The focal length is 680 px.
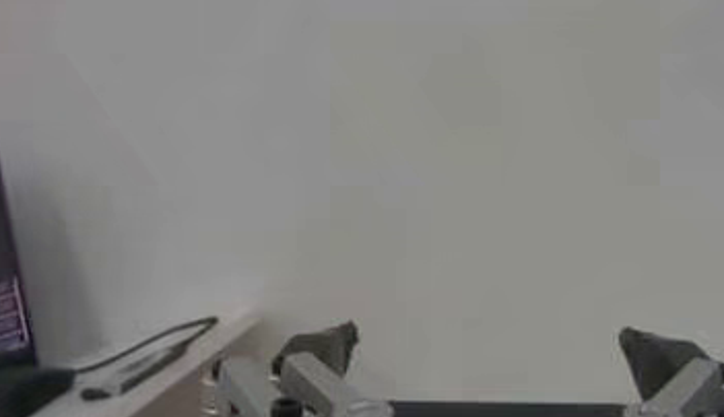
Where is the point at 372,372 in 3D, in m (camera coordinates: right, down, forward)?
(0.013, 0.174, 0.741)

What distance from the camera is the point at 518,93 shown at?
0.66m

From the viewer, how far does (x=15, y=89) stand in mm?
837

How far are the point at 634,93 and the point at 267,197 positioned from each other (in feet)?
1.30

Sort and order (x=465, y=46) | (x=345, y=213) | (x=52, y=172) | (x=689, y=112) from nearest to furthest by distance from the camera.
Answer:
(x=689, y=112) < (x=465, y=46) < (x=345, y=213) < (x=52, y=172)

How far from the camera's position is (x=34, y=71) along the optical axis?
827 mm

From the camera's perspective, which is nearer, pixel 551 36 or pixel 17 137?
pixel 551 36

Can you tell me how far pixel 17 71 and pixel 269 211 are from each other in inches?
13.52

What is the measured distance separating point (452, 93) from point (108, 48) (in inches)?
15.48

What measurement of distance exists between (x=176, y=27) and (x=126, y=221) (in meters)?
0.22

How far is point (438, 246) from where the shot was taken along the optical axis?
2.308 ft

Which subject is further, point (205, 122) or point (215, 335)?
point (205, 122)

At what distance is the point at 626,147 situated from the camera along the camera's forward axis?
0.64 metres

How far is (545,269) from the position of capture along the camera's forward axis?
67.2cm

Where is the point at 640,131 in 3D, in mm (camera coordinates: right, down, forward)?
(271, -75, 629)

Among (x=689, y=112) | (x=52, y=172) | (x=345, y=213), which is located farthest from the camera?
(x=52, y=172)

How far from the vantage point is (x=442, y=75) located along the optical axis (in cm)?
68.2

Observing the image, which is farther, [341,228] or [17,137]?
[17,137]

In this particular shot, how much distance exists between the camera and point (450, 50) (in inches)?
26.64

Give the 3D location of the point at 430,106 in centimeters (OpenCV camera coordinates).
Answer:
(7.1, -10.4, 68.9)

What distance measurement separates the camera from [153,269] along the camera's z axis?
0.81 m

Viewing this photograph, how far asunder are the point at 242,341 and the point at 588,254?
15.22 inches

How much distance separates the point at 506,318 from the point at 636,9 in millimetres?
335
